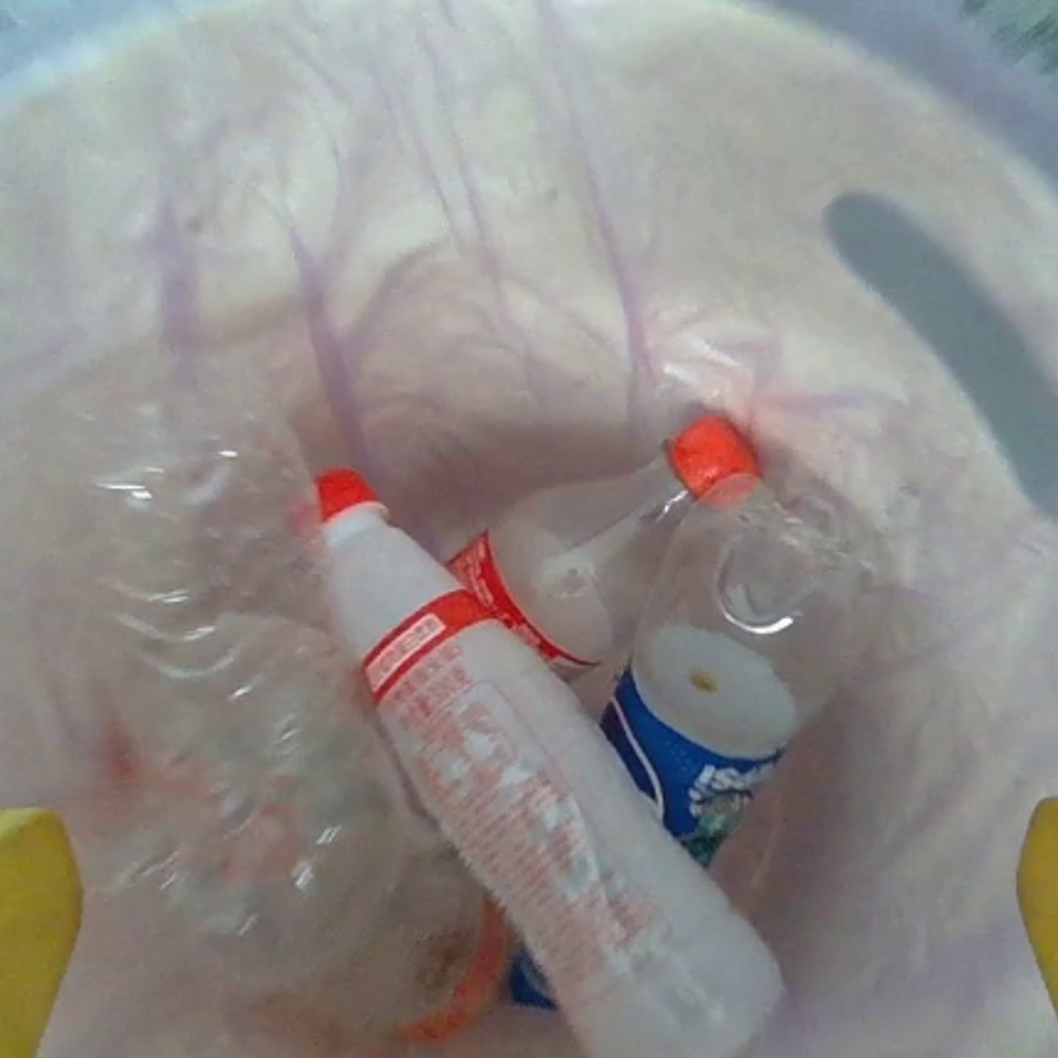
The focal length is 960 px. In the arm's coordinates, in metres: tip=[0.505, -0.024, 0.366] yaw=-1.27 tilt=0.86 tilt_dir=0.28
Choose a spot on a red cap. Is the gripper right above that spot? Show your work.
Red cap: at (710, 452)
Going straight down, the gripper lands at: (537, 894)
Offset right in the image ≈ 0.057 m
Offset up in the image ≈ 0.129 m
Image right, in the arm's axes = (cos(yaw), sin(yaw)) = (cos(-1.27), sin(-1.27)) = (0.296, -0.955)
Image up, in the arm's axes = (-sin(yaw), cos(yaw)) = (0.955, 0.296)
Move = offset right * image right + offset up * image up = 0.057 * (0.296, -0.955) + 0.129 * (0.955, 0.296) = (0.140, -0.016) m
Target = tip + move = (0.505, -0.024) + (0.140, -0.016) = (0.645, -0.040) m
Distance to move = sqrt(0.140^2 + (-0.016)^2) = 0.141 m
Lined up (within 0.02 m)? 0.141 >= 0.02, so no
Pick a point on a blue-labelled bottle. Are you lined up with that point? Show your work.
Blue-labelled bottle: at (737, 654)
Going straight down, the gripper lands at: (537, 894)
Offset right in the image ≈ 0.057 m
Offset up in the image ≈ 0.062 m
Image right, in the arm's axes = (cos(yaw), sin(yaw)) = (cos(-1.27), sin(-1.27)) = (0.296, -0.955)
Image up, in the arm's axes = (-sin(yaw), cos(yaw)) = (0.955, 0.296)
Move = offset right * image right + offset up * image up = 0.057 * (0.296, -0.955) + 0.062 * (0.955, 0.296) = (0.076, -0.036) m
Target = tip + move = (0.505, -0.024) + (0.076, -0.036) = (0.581, -0.060) m
Distance to move = sqrt(0.076^2 + (-0.036)^2) = 0.084 m
Lined up (within 0.02 m)? 0.084 >= 0.02, so no
